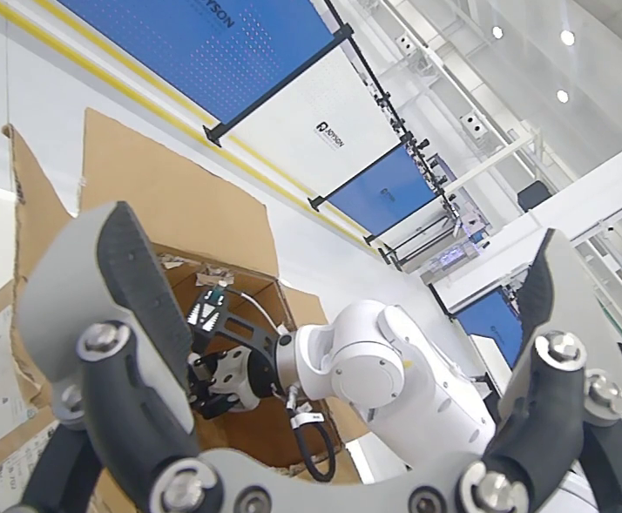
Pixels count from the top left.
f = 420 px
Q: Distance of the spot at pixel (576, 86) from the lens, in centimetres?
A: Approximately 790.9 cm
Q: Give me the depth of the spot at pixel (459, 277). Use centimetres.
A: Approximately 704.2 cm
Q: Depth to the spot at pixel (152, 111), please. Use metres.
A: Approximately 2.307 m
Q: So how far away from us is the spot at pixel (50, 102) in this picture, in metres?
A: Approximately 1.636 m
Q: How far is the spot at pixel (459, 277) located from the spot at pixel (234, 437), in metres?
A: Approximately 6.978 m
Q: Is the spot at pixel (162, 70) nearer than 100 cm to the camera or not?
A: No
